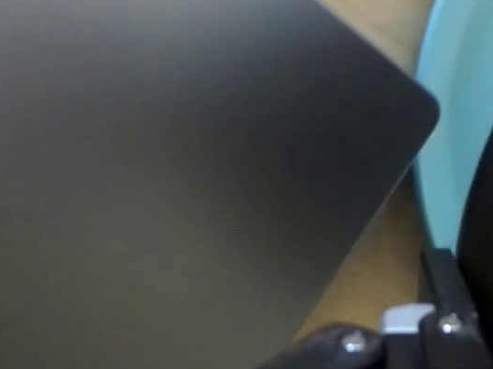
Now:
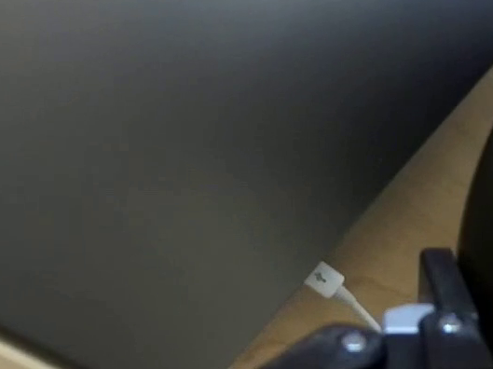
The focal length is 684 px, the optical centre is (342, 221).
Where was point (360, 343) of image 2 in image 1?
on the gripper
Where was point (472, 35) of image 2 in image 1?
[305, 261]
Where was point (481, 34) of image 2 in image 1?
[313, 258]
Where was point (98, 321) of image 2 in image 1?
out of view
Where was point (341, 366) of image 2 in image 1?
on the gripper
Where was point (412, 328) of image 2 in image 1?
on the gripper
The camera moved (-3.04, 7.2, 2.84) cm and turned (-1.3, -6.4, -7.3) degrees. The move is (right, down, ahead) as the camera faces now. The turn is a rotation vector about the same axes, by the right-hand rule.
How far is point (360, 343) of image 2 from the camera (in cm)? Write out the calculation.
Same point in image 1: it moves with the camera, so can't triangulate
Estimated depth ≈ 11.9 cm
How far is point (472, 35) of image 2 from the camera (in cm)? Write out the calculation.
Same point in image 1: (305, 261)
Lens distortion: small
Without the rotation = (305, 261) rotated by (1.3, 6.4, 7.3) degrees = (377, 245)
Parallax in y = 245 - 35 = 210 px
Pixels from centre = 245 - 221 = 24 px
Depth = (focal length · move down - pixels from centre · move ahead) / parallax = (684 · 7.2 - 24 · 2.84) / 210 = (4924.8 - 68.16) / 210 = 4856.64 / 210 = 23.1 cm
